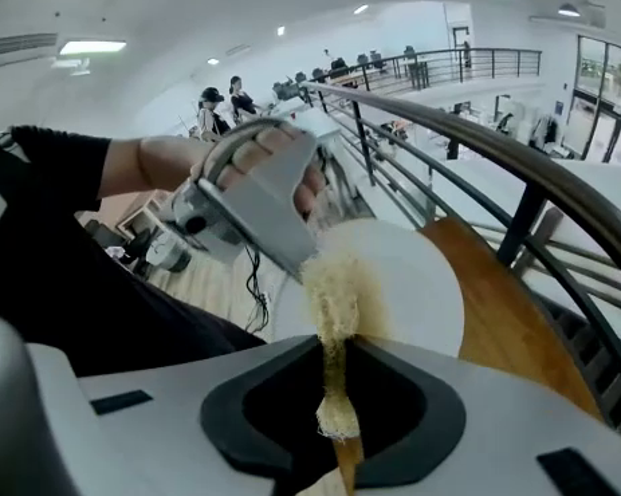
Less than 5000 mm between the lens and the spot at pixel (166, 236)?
Yep
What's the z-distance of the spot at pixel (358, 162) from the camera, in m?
Approx. 2.05 m
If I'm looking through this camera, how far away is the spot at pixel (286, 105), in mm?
Approx. 3150 mm
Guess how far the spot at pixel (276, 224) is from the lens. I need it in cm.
Approx. 12 cm
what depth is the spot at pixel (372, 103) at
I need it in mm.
Approx. 969 mm
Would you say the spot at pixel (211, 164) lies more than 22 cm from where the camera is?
Nope
